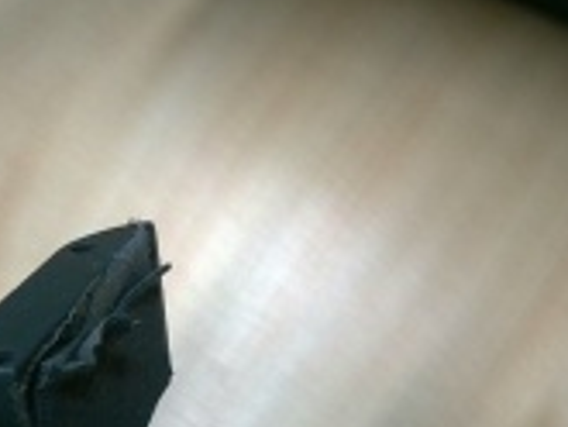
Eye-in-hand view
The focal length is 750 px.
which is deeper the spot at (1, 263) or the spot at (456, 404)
Probably the spot at (1, 263).

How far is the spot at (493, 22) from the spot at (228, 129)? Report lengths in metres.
That's roughly 0.066 m.

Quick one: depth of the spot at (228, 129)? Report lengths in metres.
Estimated at 0.174 m.

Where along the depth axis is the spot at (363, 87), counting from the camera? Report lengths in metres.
About 0.172 m.

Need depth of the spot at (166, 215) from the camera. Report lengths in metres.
Looks like 0.164 m.

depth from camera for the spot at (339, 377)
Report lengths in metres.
About 0.135 m from the camera.

